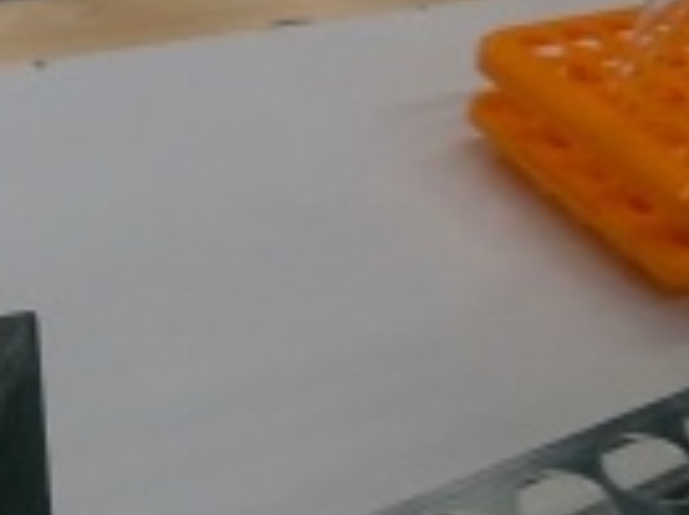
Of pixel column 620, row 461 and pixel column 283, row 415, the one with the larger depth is pixel column 283, row 415.
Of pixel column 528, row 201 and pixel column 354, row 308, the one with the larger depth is pixel column 528, row 201.
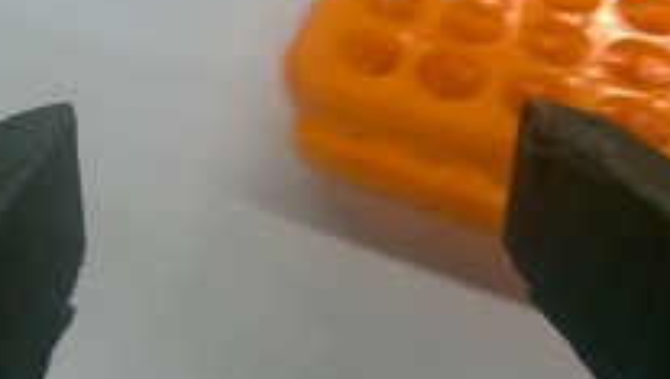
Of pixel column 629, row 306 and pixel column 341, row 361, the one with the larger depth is pixel column 341, row 361.
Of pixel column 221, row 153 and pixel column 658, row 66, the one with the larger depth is pixel column 221, row 153.
